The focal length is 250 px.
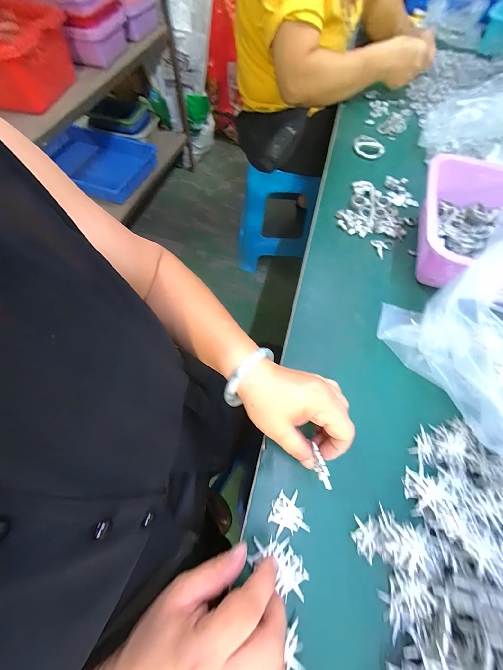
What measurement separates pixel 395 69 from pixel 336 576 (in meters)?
0.88

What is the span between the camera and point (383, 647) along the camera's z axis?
0.635ft

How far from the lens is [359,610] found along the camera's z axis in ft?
0.67

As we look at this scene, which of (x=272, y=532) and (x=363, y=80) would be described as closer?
(x=272, y=532)

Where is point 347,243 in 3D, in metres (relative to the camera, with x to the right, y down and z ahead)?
(0.157, -0.147, 0.401)

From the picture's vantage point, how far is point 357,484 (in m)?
0.25

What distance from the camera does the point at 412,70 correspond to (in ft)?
1.80

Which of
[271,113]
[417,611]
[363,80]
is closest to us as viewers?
[417,611]

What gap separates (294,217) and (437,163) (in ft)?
3.01

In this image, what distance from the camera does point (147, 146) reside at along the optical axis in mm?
1255

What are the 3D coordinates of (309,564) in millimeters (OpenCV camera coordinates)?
(54, 212, 219)

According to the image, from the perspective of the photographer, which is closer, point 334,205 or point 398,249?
point 398,249

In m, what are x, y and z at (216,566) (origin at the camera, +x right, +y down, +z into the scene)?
(-0.027, 0.183, 0.190)

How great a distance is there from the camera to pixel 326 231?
41.7cm

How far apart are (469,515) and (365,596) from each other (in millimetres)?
120

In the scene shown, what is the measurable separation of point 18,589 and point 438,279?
1.534 ft

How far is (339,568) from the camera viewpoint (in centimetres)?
21.8

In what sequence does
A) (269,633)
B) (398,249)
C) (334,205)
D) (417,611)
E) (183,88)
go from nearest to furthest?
(269,633) → (417,611) → (398,249) → (334,205) → (183,88)

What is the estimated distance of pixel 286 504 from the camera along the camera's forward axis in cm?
23.9

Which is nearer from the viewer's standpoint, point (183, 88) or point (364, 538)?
point (364, 538)

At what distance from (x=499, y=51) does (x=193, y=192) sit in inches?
54.15

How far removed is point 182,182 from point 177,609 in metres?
1.85

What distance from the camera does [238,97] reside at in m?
1.48
